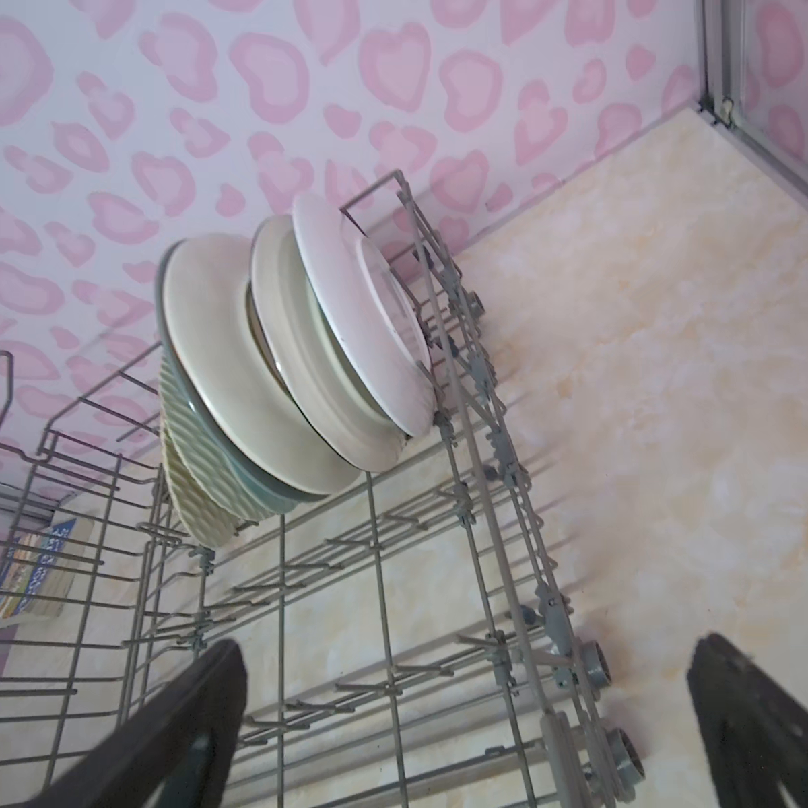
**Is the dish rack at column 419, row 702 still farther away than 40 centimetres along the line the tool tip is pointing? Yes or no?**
no

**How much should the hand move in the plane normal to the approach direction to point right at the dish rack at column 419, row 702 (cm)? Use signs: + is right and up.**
[-3.1, -26.5]

